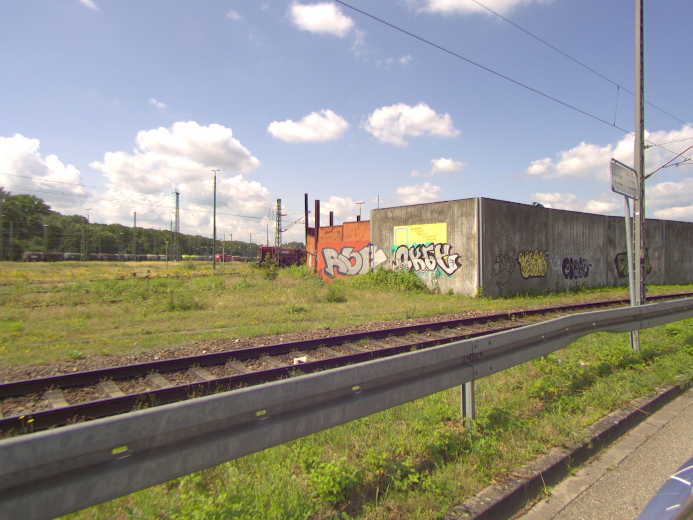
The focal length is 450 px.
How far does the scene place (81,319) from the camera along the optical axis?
1053 centimetres

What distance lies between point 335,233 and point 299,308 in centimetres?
1270

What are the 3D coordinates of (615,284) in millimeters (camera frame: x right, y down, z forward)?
(15032, 1306, 26100)

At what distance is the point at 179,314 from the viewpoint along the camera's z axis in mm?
11804

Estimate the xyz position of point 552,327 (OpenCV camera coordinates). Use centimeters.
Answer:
(436, 137, 982)

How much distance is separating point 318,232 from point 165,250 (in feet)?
137

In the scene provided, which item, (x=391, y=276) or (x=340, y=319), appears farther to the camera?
(x=391, y=276)

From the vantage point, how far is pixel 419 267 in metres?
20.8

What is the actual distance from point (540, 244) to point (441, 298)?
22.7ft

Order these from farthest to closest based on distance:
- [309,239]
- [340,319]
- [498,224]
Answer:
[309,239], [498,224], [340,319]

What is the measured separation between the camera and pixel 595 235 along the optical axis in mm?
25084

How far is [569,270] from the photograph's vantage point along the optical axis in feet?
77.0

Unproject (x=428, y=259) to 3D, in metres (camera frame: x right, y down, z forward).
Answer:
(3.65, -0.04, 20.44)

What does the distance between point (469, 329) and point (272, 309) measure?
5.45 meters

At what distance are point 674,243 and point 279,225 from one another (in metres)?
40.1

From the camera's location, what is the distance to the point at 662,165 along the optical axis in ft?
76.3

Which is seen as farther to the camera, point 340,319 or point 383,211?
point 383,211

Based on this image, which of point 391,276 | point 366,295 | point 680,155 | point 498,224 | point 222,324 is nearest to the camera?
point 222,324

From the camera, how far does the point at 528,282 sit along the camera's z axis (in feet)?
67.8

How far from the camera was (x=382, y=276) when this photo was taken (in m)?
22.0

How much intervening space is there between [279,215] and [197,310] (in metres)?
45.1

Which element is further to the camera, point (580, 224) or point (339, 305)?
point (580, 224)

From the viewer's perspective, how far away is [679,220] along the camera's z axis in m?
30.0
